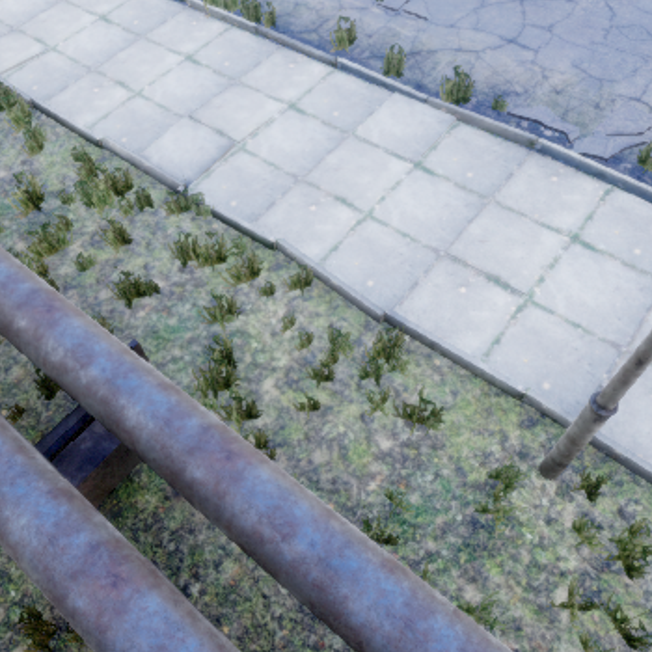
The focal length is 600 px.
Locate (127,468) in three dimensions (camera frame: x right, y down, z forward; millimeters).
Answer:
(-1775, 1268, 5197)

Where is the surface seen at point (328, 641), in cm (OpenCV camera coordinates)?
(1, 240, 454)

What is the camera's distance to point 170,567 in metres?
4.85

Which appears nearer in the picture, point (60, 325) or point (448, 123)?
point (60, 325)

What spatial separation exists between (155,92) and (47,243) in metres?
3.03

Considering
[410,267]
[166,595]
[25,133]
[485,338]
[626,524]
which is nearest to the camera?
[166,595]

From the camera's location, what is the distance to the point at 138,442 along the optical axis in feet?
13.7

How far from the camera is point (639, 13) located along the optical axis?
8.86m

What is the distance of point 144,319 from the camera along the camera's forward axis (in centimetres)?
621

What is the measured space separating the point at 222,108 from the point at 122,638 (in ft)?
21.7

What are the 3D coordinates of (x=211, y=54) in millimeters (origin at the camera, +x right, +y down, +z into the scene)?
(-1720, -4011, 8756)

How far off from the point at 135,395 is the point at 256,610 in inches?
77.2

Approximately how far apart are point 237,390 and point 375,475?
146 centimetres

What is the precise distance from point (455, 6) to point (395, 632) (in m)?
8.87

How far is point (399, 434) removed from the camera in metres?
5.44

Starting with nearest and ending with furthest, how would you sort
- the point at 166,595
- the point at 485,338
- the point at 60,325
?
the point at 166,595
the point at 60,325
the point at 485,338

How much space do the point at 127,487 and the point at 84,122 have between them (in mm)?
5321

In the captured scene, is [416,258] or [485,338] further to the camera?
[416,258]

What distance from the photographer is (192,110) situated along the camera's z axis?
806cm

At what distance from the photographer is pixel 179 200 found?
6849 millimetres

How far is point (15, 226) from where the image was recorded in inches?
276

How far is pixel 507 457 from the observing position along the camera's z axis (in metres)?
5.30

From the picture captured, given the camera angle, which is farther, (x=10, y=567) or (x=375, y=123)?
(x=375, y=123)
